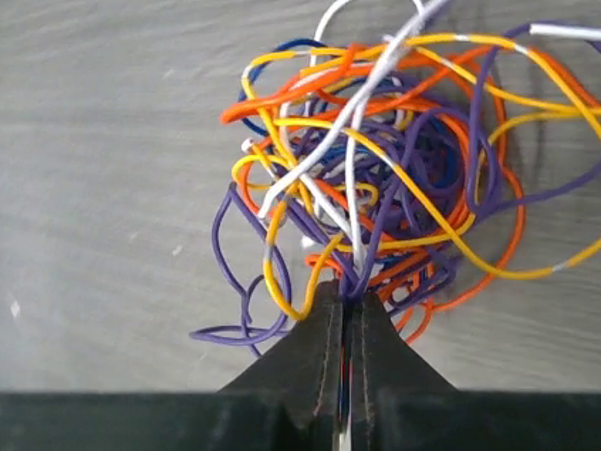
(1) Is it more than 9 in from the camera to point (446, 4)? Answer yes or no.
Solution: no
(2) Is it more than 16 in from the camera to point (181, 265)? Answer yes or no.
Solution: no
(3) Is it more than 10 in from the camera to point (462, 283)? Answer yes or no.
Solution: no
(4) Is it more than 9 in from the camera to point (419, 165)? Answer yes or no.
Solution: no
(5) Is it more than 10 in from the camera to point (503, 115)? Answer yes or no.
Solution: no
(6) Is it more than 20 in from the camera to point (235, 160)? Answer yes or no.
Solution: no
